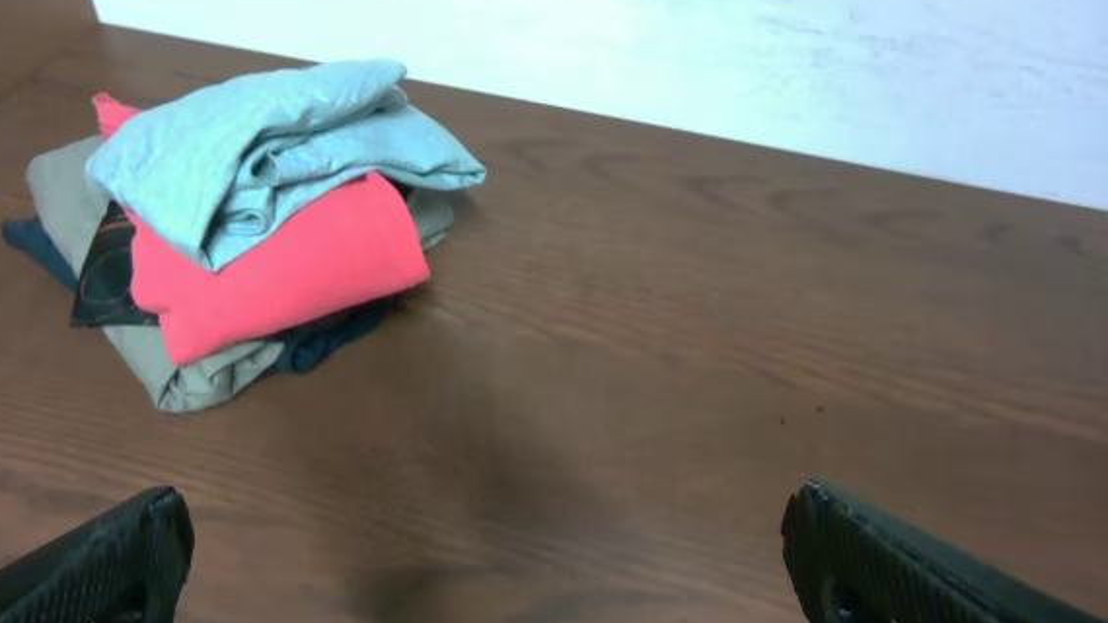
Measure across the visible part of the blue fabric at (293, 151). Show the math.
True span: about 21.4 cm
Endpoints: (128, 207), (418, 110)
Span in pixels = sqrt((418 - 128)^2 + (207 - 110)^2) = 306 px
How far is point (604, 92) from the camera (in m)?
0.711
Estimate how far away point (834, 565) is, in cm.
8.3
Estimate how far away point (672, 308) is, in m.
0.548
